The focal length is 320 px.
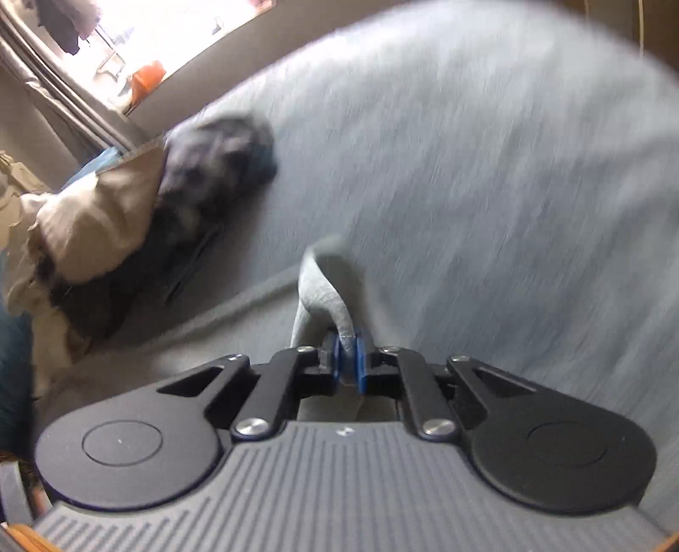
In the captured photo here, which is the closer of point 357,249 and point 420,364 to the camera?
point 420,364

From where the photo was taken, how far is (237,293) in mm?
332

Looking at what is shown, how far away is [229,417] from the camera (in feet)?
0.239

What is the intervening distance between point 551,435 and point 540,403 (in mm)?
12

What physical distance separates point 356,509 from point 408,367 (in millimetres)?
52

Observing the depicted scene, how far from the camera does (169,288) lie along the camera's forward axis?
0.370 meters

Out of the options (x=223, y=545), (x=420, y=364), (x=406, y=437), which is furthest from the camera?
(x=420, y=364)

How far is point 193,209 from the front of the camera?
1.168 ft

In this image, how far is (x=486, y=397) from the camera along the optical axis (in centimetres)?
6.9

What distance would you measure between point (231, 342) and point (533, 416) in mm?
293

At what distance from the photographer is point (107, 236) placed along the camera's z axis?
0.307m

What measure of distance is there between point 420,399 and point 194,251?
362 millimetres

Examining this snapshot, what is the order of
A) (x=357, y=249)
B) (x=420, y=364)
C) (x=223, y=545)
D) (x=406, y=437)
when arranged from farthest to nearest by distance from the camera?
1. (x=357, y=249)
2. (x=420, y=364)
3. (x=406, y=437)
4. (x=223, y=545)

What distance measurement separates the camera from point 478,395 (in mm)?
71

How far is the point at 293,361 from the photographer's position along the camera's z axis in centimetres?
9.3

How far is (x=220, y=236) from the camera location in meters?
0.395

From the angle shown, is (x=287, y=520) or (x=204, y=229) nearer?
(x=287, y=520)

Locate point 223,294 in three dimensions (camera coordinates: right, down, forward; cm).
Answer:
(-14.1, 0.7, 34.2)

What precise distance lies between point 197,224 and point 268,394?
1.137 ft

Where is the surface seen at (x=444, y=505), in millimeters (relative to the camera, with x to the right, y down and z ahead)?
(16, 35, 41)

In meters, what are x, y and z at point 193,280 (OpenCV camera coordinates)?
(-0.199, -0.009, 0.375)
